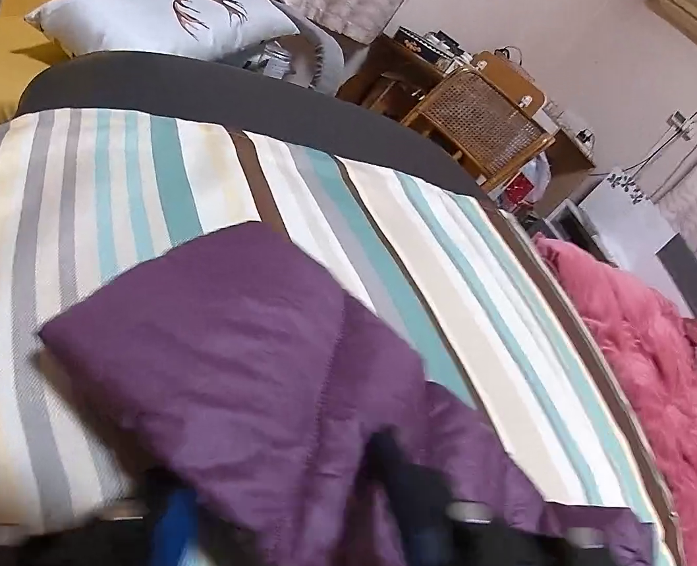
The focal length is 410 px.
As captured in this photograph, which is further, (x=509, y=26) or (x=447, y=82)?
(x=509, y=26)

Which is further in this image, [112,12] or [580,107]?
[580,107]

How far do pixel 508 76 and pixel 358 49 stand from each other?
0.715 meters

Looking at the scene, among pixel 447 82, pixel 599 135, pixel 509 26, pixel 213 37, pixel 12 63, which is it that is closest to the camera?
pixel 12 63

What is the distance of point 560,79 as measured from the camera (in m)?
2.019

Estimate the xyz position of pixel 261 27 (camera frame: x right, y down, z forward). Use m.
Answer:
(-0.166, -0.570, 0.752)

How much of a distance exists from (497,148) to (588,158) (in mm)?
1369

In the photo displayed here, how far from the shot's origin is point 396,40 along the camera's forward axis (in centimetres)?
143.0

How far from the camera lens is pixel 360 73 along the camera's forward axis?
5.071 feet

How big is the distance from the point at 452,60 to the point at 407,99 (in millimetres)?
252

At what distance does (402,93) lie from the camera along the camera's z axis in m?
1.524

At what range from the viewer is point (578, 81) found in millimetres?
2071

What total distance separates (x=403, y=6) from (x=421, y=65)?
0.280 m

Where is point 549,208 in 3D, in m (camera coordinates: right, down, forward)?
(1.255, -0.488, 2.288)

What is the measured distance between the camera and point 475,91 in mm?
1173

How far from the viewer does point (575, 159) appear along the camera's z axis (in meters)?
2.119

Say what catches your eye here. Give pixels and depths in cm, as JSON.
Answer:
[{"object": "wicker chair", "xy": [478, 113], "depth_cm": 118.8}, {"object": "white cushion", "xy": [168, 14], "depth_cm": 56.5}]

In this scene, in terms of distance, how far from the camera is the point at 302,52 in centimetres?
90.3
